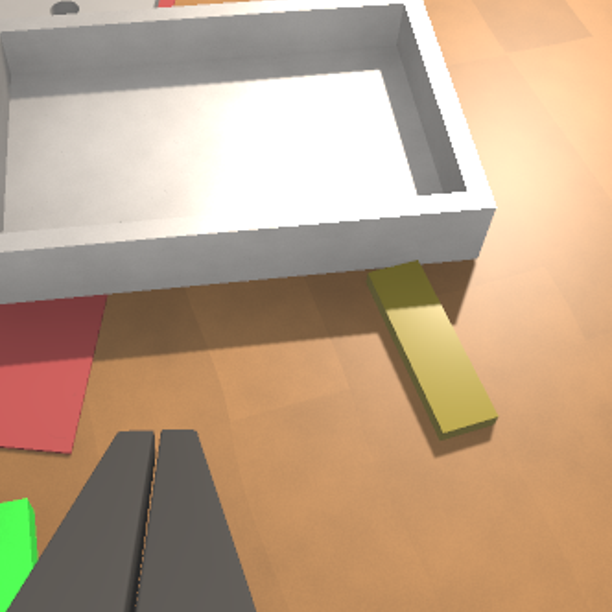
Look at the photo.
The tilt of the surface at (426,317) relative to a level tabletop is 0°.
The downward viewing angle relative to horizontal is 57°.
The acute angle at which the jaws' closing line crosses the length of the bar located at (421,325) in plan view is 74°.
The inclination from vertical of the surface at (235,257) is 0°.
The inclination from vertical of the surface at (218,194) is 90°.
